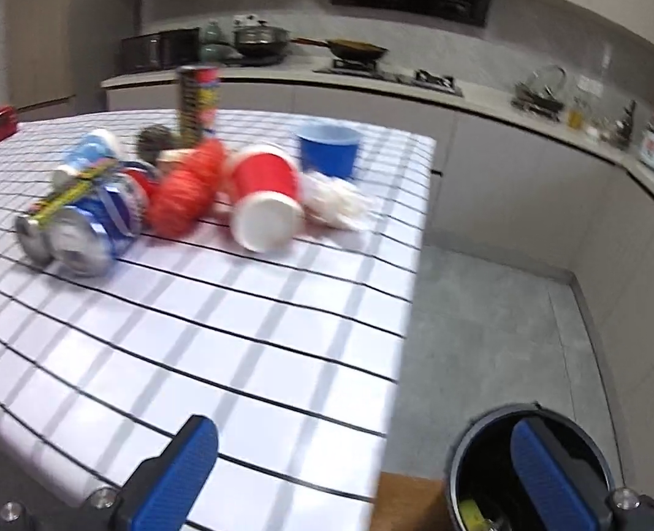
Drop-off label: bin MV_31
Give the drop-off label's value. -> MV_31
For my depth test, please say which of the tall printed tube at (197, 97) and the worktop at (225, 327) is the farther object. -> the tall printed tube
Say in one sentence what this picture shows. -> A gripper's view of a kitchen, with cans, cups and other clutter on a checked tabletop and a dark bin on the floor beside it.
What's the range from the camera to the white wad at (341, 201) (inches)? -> around 11.9 in
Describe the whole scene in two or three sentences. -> A table with a white, dark-lined grid covering holds a cluster of cans, cups, a crumpled white wad and other items. Behind it, a kitchen counter with pans and a gas hob runs along the wall above pale cabinets. An open dark bin stands on the grey floor near the blue-padded gripper fingers.
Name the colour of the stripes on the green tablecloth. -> The tablecloth is white, with dark lines.
